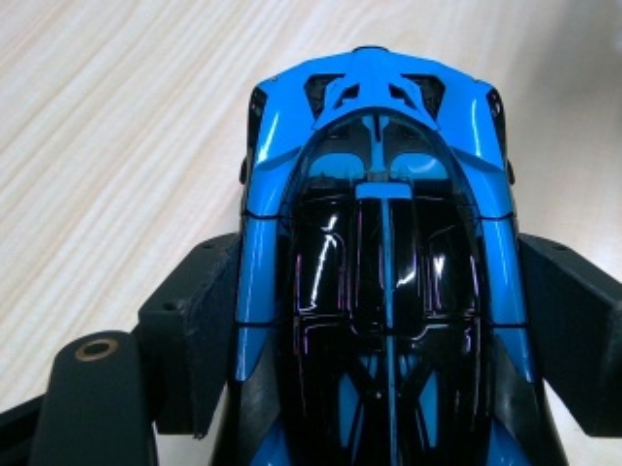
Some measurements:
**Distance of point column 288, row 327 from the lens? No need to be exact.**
8 cm

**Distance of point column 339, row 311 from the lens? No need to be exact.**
7 cm

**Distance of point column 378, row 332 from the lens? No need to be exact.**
7 cm

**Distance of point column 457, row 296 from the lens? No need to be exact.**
8 cm

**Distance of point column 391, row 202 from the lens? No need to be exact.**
8 cm

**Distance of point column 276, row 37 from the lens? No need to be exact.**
19 cm

